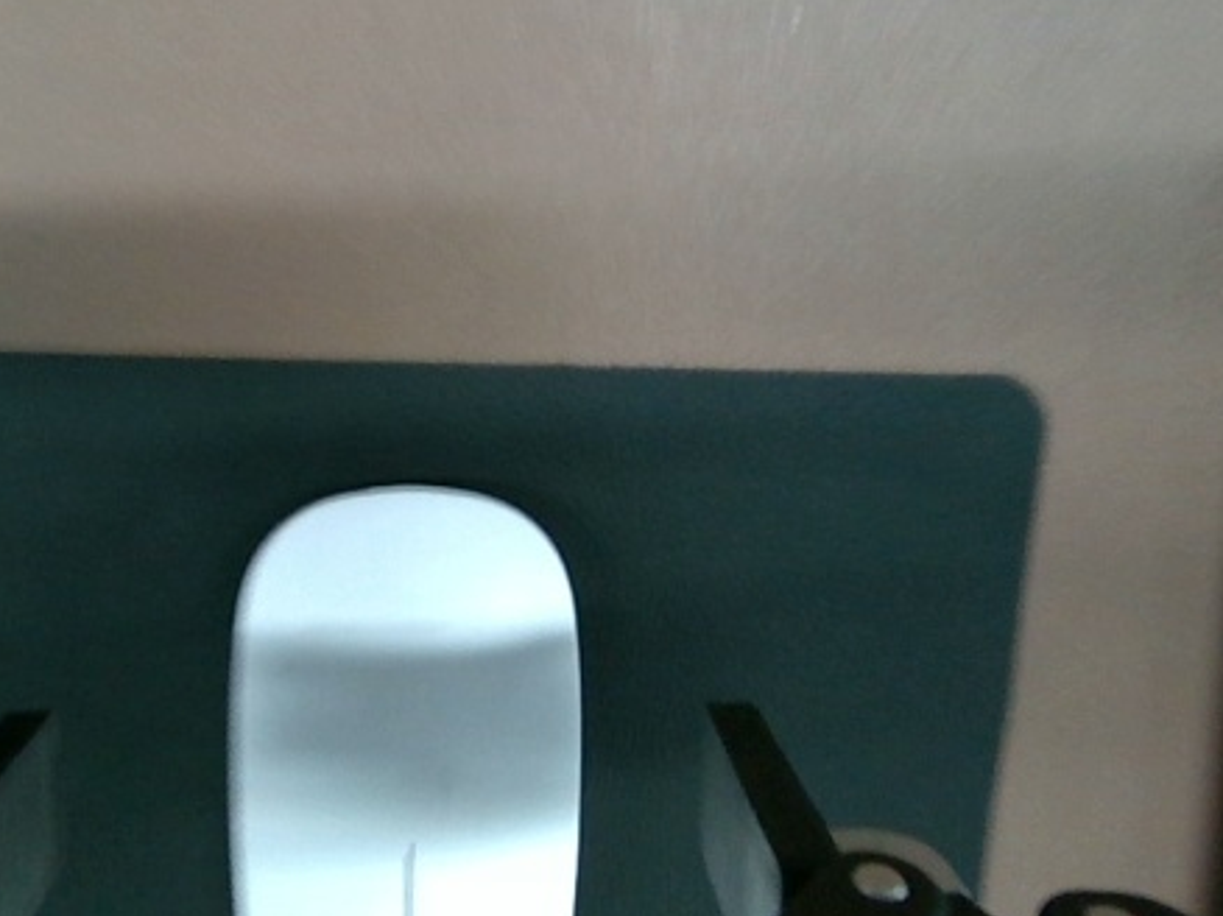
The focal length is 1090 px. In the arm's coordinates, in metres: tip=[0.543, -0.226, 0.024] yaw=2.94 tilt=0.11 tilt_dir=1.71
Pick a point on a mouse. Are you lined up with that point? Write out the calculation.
Mouse: at (406, 716)
Spot straight below the gripper: (389, 676)
Offset right in the picture ≈ 0.004 m
Offset up in the picture ≈ -0.007 m
Picture right, in the arm's axes = (cos(yaw), sin(yaw)) = (cos(2.94), sin(2.94)) = (-0.980, 0.200)
Picture up, in the arm's axes = (-sin(yaw), cos(yaw)) = (-0.200, -0.980)
Move = offset right × picture right + offset up × picture up = 0.004 × (-0.980, 0.200) + (-0.007) × (-0.200, -0.980) = (-0.003, 0.008) m
New position = tip + move = (0.543, -0.226) + (-0.003, 0.008) = (0.540, -0.218) m
Distance to move = √((-0.003)² + 0.008²) = 0.009 m
Lined up (within 0.02 m)? 0.009 < 0.02, so yes
